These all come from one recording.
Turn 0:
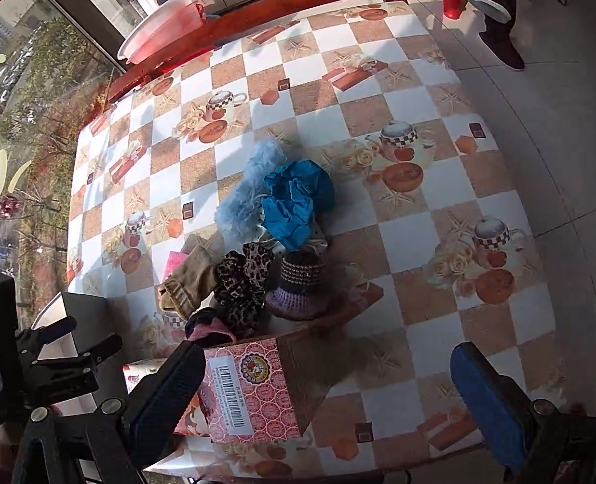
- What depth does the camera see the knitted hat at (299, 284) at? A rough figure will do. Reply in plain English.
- Measured from the camera, the knitted hat at (299, 284) is 12 inches away.
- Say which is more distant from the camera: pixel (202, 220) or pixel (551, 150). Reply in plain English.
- Out of pixel (202, 220) and pixel (551, 150), the one further from the camera is pixel (551, 150).
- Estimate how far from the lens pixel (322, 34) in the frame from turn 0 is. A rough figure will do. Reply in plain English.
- Relative to the camera, pixel (322, 34) in the frame from turn 0 sits at a depth of 17 inches.
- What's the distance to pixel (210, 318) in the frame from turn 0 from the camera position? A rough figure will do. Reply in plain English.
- The camera sees pixel (210, 318) in the frame from turn 0 at a depth of 13 inches.
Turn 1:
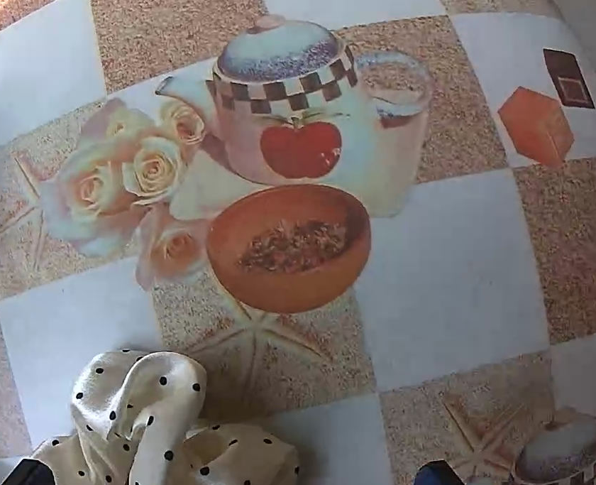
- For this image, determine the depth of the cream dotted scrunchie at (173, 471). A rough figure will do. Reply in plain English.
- From where the picture was taken, the cream dotted scrunchie at (173, 471) is about 4 inches away.
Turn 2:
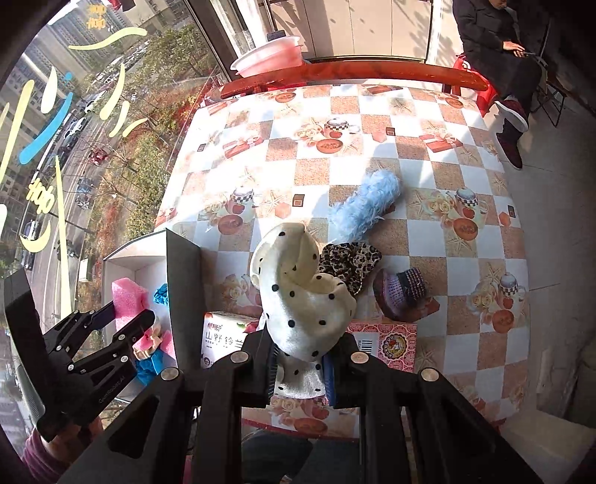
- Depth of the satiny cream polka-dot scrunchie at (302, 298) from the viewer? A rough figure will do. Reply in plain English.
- The satiny cream polka-dot scrunchie at (302, 298) appears at a camera distance of 3 inches.
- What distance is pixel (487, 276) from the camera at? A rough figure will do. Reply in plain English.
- The camera is separated from pixel (487, 276) by 12 inches.
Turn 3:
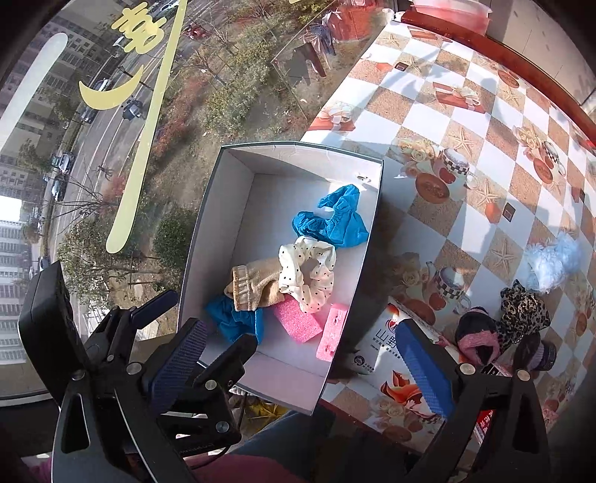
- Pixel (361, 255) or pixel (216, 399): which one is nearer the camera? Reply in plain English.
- Comparing how far pixel (361, 255) and pixel (216, 399) are from the camera, the nearer is pixel (216, 399).
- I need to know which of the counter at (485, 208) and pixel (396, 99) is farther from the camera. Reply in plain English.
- From the camera's viewpoint, the farther of the counter at (485, 208) and pixel (396, 99) is pixel (396, 99).
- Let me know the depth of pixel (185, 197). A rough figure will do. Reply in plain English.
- The distance from the camera to pixel (185, 197) is 56 inches.
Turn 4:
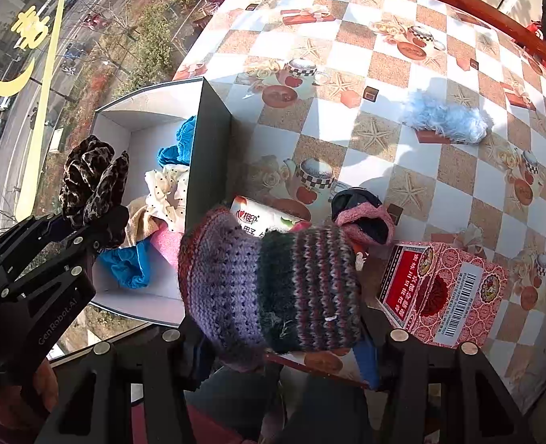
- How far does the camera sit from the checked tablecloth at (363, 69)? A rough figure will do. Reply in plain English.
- The distance from the camera to the checked tablecloth at (363, 69) comes out to 12 inches.
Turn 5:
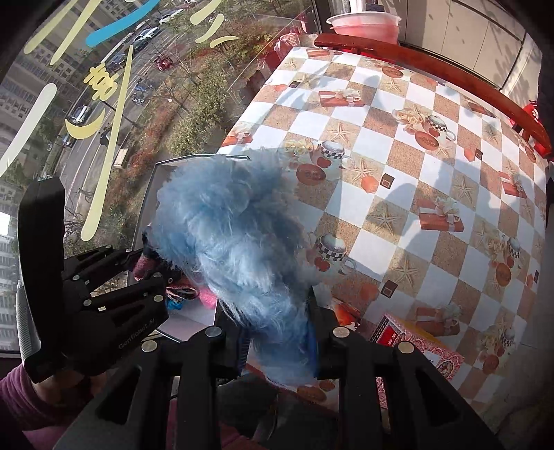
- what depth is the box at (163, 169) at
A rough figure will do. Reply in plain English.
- The box at (163, 169) appears at a camera distance of 14 inches.
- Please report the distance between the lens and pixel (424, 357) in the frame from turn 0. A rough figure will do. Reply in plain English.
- The distance from the camera to pixel (424, 357) in the frame from turn 0 is 12 inches.
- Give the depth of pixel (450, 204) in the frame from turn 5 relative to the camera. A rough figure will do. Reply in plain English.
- Judging by eye, pixel (450, 204) in the frame from turn 5 is 11 inches from the camera.
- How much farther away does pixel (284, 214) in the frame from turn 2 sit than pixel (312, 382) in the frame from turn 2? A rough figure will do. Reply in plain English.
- The additional distance from the camera to pixel (284, 214) in the frame from turn 2, beyond pixel (312, 382) in the frame from turn 2, is 12 inches.
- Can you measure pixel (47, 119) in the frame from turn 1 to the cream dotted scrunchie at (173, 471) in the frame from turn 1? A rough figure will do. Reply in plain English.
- The real-world distance between pixel (47, 119) in the frame from turn 1 and the cream dotted scrunchie at (173, 471) in the frame from turn 1 is approximately 5 inches.
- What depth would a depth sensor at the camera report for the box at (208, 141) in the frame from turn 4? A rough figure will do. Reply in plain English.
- From the lens, the box at (208, 141) in the frame from turn 4 is about 11 inches away.
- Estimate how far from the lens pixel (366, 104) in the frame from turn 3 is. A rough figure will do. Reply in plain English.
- Relative to the camera, pixel (366, 104) in the frame from turn 3 sits at a depth of 12 inches.
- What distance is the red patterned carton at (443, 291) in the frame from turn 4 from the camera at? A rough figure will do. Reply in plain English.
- The distance between the lens and the red patterned carton at (443, 291) in the frame from turn 4 is 5 inches.
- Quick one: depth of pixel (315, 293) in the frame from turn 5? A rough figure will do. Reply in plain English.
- The depth at pixel (315, 293) in the frame from turn 5 is 4 inches.
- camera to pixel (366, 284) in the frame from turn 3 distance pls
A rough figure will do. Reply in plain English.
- The estimated depth of pixel (366, 284) in the frame from turn 3 from the camera is 12 inches.
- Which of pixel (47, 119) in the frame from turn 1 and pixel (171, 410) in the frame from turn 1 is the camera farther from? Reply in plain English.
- As for pixel (47, 119) in the frame from turn 1 and pixel (171, 410) in the frame from turn 1, the farther away is pixel (47, 119) in the frame from turn 1.
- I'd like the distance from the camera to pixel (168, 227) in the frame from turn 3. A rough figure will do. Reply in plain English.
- Pixel (168, 227) in the frame from turn 3 sits 58 inches from the camera.
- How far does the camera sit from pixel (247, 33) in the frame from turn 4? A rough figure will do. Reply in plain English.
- Judging by eye, pixel (247, 33) in the frame from turn 4 is 14 inches from the camera.
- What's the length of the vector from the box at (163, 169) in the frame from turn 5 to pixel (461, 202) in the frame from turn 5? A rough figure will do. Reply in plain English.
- The box at (163, 169) in the frame from turn 5 and pixel (461, 202) in the frame from turn 5 are 22 inches apart.
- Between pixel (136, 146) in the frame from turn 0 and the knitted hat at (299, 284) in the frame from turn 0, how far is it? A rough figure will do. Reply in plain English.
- The knitted hat at (299, 284) in the frame from turn 0 and pixel (136, 146) in the frame from turn 0 are 17 inches apart.
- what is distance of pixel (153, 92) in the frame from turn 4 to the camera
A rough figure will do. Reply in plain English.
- Pixel (153, 92) in the frame from turn 4 lies at roughly 11 inches from the camera.
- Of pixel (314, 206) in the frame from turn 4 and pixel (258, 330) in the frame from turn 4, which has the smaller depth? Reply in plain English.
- In the depth comparison of pixel (314, 206) in the frame from turn 4 and pixel (258, 330) in the frame from turn 4, the closer one is pixel (258, 330) in the frame from turn 4.
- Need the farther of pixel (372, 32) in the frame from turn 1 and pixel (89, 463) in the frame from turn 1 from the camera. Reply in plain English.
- For pixel (372, 32) in the frame from turn 1 versus pixel (89, 463) in the frame from turn 1, the deeper object is pixel (372, 32) in the frame from turn 1.
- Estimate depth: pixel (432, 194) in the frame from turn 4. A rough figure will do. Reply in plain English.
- Judging by eye, pixel (432, 194) in the frame from turn 4 is 11 inches from the camera.
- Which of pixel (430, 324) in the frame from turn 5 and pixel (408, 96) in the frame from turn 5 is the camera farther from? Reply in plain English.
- Between pixel (430, 324) in the frame from turn 5 and pixel (408, 96) in the frame from turn 5, the object deeper in the scene is pixel (408, 96) in the frame from turn 5.
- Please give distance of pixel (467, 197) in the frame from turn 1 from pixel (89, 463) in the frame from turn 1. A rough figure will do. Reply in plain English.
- The actual distance between pixel (467, 197) in the frame from turn 1 and pixel (89, 463) in the frame from turn 1 is close to 6 inches.
